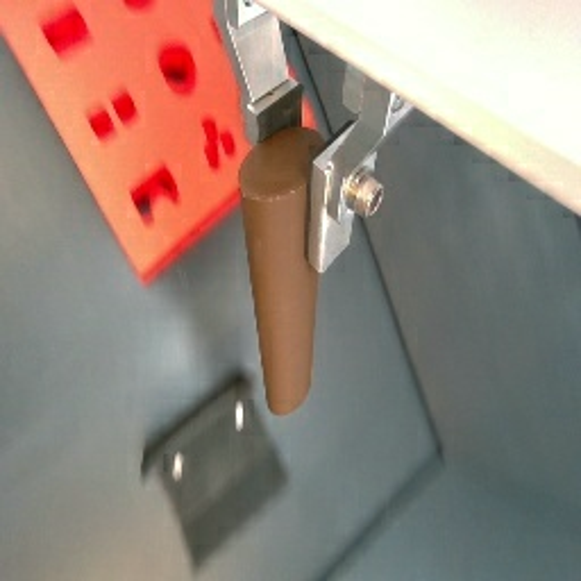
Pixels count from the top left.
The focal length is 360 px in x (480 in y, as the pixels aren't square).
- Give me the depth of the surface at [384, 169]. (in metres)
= 0.440
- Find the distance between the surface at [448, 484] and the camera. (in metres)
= 0.471
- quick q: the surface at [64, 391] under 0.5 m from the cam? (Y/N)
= Y
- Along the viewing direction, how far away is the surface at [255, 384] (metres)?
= 0.419
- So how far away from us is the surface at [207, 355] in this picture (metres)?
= 0.402
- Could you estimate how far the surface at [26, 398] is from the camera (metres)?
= 0.344
